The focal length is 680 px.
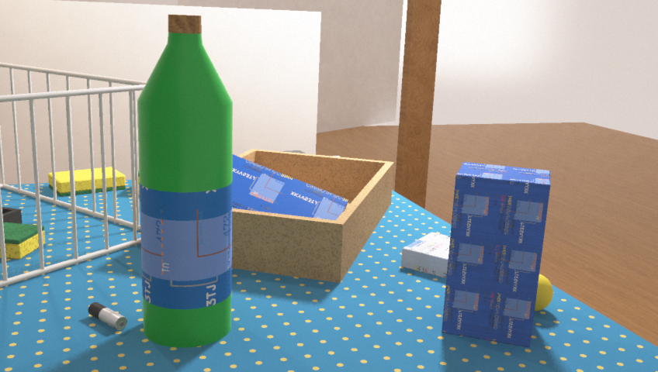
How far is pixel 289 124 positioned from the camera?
1.684m

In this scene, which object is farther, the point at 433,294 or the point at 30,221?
the point at 30,221

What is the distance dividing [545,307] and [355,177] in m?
0.486

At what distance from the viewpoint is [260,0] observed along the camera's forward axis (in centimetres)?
490.3

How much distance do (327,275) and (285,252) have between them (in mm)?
60

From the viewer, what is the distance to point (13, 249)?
85.2cm

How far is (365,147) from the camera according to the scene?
512.9 centimetres

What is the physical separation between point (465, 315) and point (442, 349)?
0.152ft

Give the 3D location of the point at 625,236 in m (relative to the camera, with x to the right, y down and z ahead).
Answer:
(1.411, 0.242, 3.232)

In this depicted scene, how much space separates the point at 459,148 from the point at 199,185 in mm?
4789

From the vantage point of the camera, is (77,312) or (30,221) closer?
(77,312)

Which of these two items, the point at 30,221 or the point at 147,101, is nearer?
the point at 147,101

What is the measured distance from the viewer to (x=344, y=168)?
46.37 inches

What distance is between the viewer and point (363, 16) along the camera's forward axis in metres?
5.831

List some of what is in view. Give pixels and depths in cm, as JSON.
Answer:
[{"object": "box", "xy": [495, 252], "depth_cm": 67.1}]

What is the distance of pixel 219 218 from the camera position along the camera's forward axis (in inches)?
25.19

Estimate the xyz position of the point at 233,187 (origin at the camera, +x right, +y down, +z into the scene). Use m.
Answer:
(-0.127, 0.003, 0.897)

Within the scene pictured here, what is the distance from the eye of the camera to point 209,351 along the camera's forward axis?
64.8 centimetres
